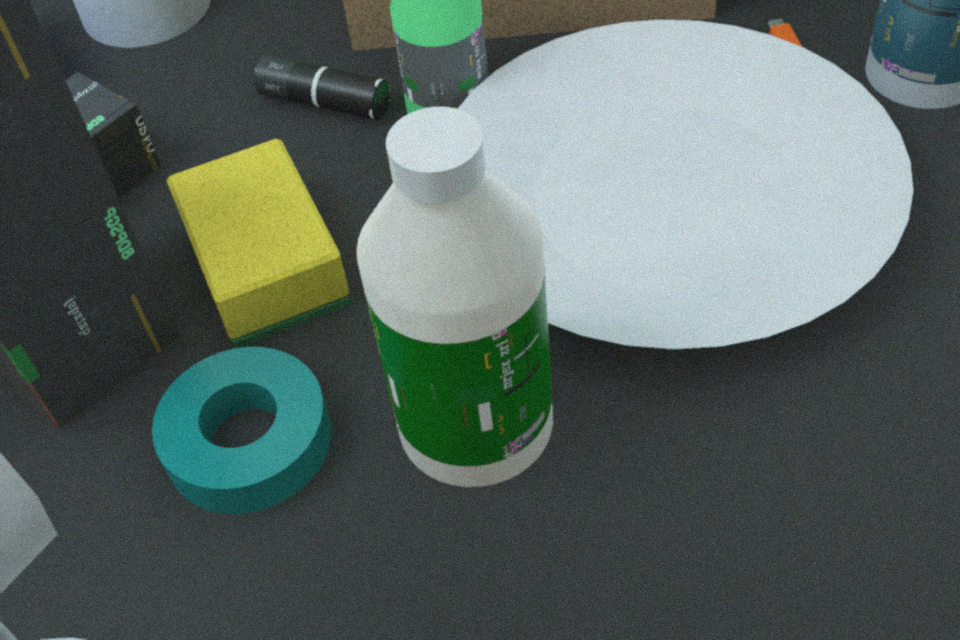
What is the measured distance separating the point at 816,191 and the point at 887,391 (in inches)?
4.34

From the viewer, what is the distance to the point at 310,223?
0.506 m

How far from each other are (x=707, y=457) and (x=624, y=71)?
227mm

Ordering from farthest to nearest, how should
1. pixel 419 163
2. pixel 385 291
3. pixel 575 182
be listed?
pixel 575 182, pixel 385 291, pixel 419 163

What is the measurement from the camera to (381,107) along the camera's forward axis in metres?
0.596

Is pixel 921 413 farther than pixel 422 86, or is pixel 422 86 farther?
pixel 422 86

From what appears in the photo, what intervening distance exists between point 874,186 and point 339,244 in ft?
0.808

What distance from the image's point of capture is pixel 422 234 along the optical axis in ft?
1.197

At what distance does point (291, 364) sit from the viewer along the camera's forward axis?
477 mm

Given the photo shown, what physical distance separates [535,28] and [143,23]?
220mm

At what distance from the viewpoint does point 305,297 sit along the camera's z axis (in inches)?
19.81

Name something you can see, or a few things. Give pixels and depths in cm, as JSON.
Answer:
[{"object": "bottle", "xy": [458, 305], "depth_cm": 37.1}, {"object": "battery", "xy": [322, 87], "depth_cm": 59.2}]

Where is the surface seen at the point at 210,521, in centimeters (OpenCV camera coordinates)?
(-10.6, 7.9, 45.4)

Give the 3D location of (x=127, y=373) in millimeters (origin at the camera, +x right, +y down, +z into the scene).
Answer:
(-154, 23, 502)

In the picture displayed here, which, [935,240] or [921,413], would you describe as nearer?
[921,413]

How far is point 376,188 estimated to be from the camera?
567 mm

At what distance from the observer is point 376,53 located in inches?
25.03

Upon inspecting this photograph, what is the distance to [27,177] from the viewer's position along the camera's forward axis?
0.413 meters
